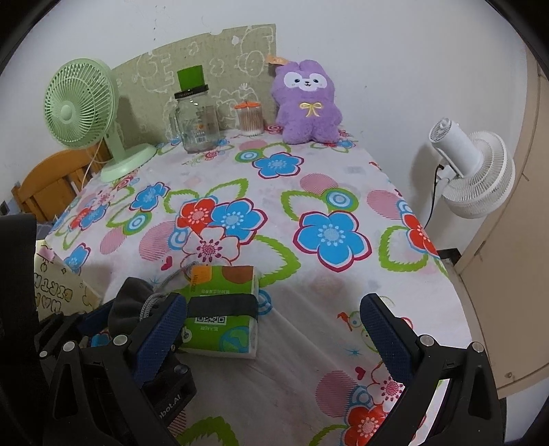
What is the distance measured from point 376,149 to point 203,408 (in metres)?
0.679

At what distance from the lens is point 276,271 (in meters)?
0.190

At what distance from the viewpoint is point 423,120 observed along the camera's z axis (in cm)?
44.9

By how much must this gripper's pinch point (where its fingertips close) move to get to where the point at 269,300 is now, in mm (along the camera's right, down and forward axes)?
(-4, 18, 41)

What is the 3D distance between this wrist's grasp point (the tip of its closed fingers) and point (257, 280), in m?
0.045

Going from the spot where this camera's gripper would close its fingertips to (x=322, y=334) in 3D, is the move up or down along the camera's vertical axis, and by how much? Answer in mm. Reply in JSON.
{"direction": "down", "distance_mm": 39}

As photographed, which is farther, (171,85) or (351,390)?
(171,85)

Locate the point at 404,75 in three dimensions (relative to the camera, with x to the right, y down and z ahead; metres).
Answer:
(0.356, -0.430, 0.363)

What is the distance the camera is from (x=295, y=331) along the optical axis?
0.150 m

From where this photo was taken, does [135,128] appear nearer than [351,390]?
No

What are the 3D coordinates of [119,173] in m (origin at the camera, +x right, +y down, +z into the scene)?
(-0.358, -0.145, 0.382)

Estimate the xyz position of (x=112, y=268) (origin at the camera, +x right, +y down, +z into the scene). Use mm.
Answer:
(-196, 41, 202)

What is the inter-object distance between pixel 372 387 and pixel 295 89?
465mm

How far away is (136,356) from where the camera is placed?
57 millimetres

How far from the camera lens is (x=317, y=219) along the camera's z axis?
23.4 centimetres

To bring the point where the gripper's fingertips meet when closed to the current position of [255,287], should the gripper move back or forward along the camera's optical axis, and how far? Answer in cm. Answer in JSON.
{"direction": "forward", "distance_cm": 3.3}

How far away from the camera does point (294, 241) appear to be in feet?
0.701

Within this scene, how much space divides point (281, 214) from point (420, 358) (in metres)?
0.206

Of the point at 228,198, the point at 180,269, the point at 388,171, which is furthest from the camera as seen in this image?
the point at 388,171

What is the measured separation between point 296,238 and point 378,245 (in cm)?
8.7

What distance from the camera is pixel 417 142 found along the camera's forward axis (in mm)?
504

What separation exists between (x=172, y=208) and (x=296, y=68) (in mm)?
391

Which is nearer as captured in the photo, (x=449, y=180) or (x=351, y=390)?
(x=351, y=390)

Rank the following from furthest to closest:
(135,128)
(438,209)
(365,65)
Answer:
1. (438,209)
2. (135,128)
3. (365,65)

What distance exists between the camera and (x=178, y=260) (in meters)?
0.206

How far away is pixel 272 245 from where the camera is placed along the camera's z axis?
0.212 metres

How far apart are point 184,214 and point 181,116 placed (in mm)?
236
